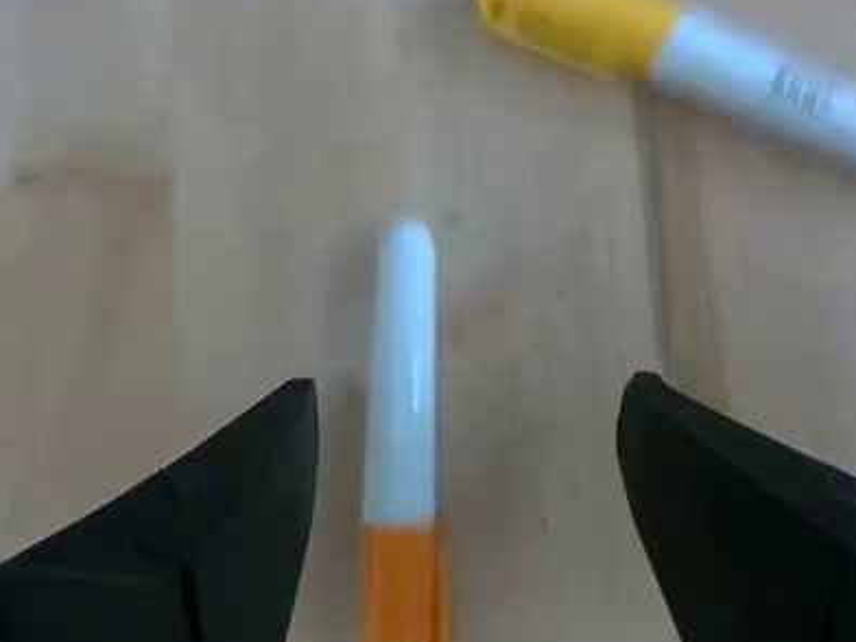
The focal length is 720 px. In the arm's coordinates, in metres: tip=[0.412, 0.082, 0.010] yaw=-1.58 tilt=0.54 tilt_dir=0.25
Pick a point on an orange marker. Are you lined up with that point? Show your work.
Orange marker: at (402, 450)
Spot straight below the gripper: (487, 418)
Offset right in the image ≈ -0.014 m
Offset up in the image ≈ -0.005 m
Image right, in the arm's axes = (cos(yaw), sin(yaw)) = (cos(-1.58), sin(-1.58)) = (-0.009, -1.000)
Image up, in the arm's axes = (-sin(yaw), cos(yaw)) = (1.000, -0.009)
Move = offset right * image right + offset up * image up = -0.014 * (-0.009, -1.000) + (-0.005) * (1.000, -0.009) = (-0.005, 0.014) m
New position = tip + move = (0.412, 0.082) + (-0.005, 0.014) = (0.407, 0.096) m
Length of the move = sqrt((-0.005)^2 + 0.014^2) = 0.015 m
Lined up (within 0.02 m)? 0.015 < 0.02, so yes
